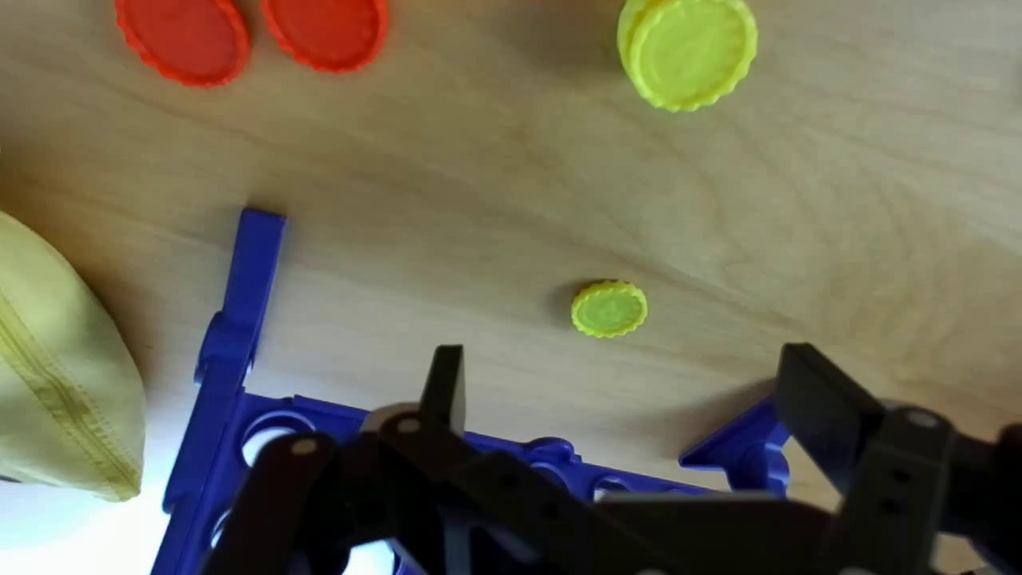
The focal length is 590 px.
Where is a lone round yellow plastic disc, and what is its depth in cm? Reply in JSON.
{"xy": [608, 309], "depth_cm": 24.6}
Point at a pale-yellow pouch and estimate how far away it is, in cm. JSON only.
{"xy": [69, 367], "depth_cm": 23.5}
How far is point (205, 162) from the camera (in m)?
0.20
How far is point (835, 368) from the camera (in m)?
0.14
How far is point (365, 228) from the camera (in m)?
0.22
